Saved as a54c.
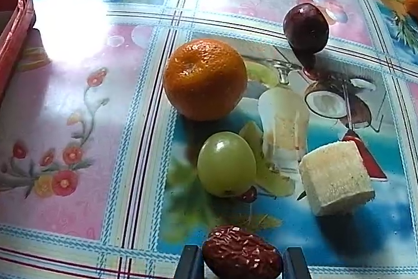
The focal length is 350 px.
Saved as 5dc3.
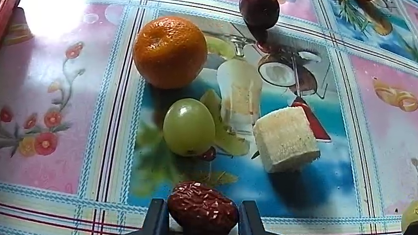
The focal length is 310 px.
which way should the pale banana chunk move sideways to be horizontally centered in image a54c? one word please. left
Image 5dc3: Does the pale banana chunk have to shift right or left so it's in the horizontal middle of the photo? left
